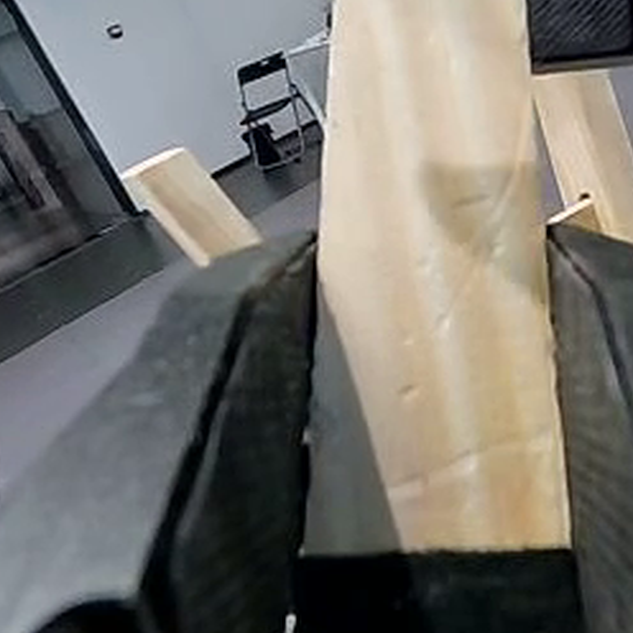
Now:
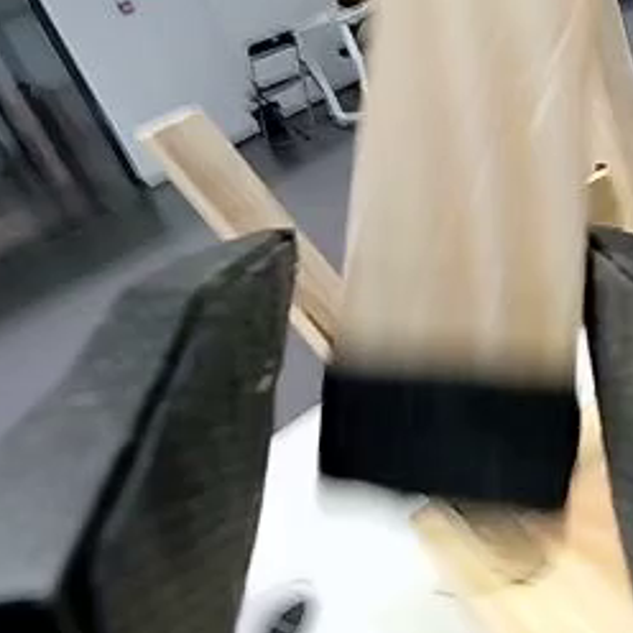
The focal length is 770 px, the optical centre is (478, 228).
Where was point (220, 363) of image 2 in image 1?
on the gripper
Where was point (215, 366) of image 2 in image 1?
on the gripper
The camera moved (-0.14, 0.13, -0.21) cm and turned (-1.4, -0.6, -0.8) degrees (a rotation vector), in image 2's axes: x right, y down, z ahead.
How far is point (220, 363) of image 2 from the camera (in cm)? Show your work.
In image 1: it moves with the camera, so can't triangulate
Depth by eye: about 7.3 cm
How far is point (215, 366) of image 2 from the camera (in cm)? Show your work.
In image 1: it moves with the camera, so can't triangulate
Depth by eye: about 7.2 cm
